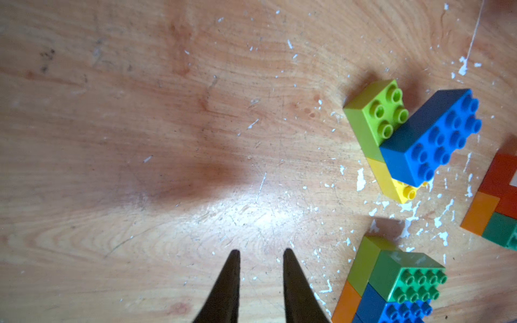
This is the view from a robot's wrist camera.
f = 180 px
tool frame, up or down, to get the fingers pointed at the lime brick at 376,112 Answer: up
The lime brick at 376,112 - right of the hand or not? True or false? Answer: true
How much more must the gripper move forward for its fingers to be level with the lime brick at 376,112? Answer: 0.058 m
